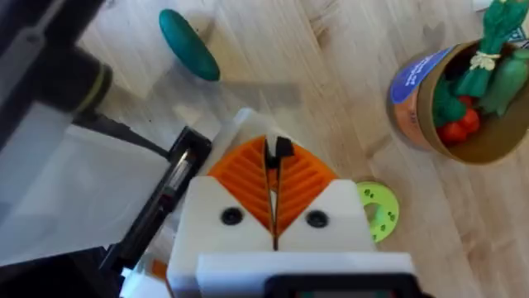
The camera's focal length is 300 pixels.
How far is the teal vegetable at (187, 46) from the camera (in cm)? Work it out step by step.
Real size ≈ 3.3 cm
Opposite edges: (176, 55), (199, 38)
Size in the image = √((199 − 176)² + (55 − 38)²) = 29 px
Depth = focal length × real size / size in the image = 300 × 3.3 / 29 = 34.1 cm
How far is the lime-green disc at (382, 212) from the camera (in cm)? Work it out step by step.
Real size ≈ 8.1 cm
Opposite edges: (373, 181), (389, 234)
Size in the image = √((389 − 373)² + (234 − 181)²) = 55 px
Depth = focal length × real size / size in the image = 300 × 8.1 / 55 = 44.2 cm
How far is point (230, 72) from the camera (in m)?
0.373
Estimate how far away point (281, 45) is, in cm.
38.1
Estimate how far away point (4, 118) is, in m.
0.066
